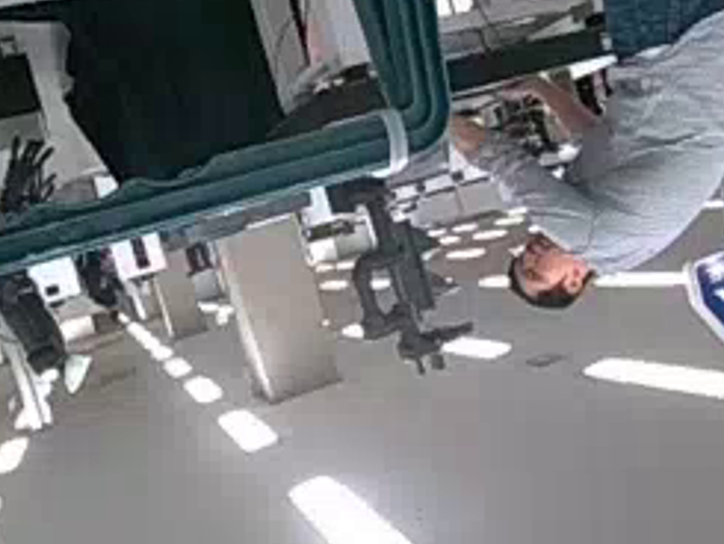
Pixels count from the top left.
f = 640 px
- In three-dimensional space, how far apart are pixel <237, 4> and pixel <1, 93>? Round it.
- 97cm
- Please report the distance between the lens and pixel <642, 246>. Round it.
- 167cm
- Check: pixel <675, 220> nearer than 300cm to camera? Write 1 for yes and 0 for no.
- 1
